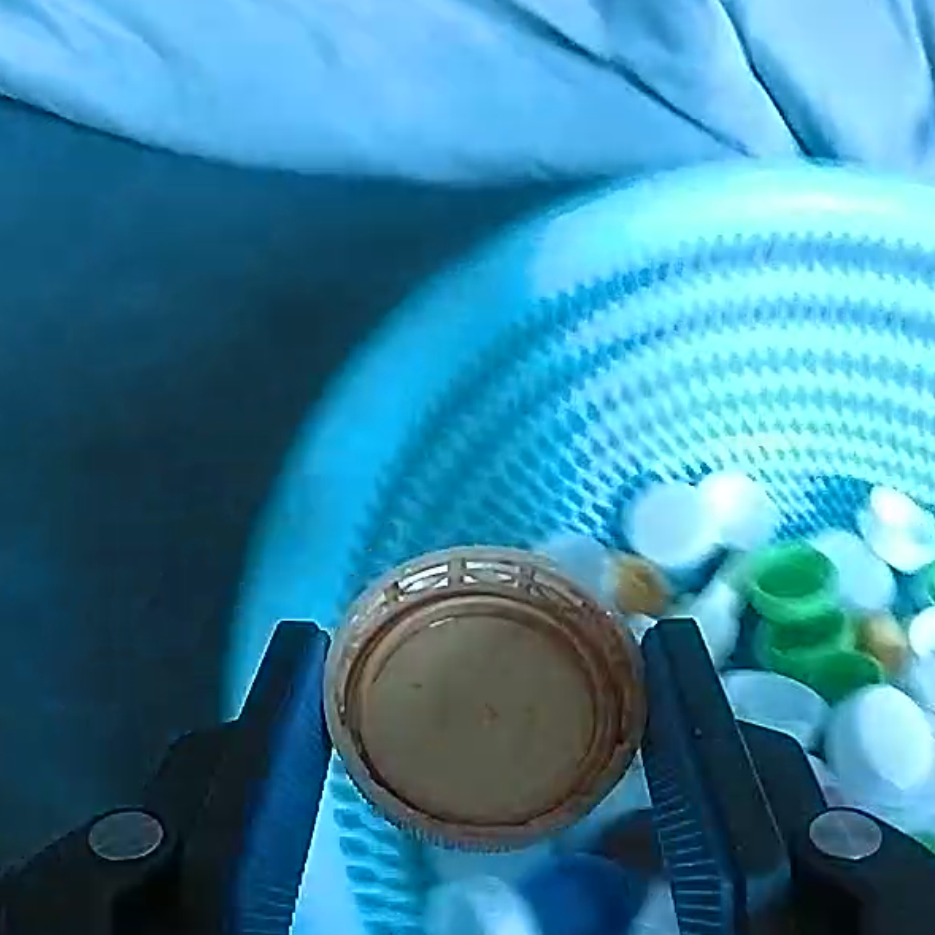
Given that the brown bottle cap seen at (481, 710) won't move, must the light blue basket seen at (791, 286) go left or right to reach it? Left.
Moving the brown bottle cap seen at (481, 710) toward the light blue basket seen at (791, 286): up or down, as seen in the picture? Up.
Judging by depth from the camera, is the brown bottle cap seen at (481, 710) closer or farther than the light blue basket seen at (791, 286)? Closer.
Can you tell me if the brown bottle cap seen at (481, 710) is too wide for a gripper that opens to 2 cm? Yep.
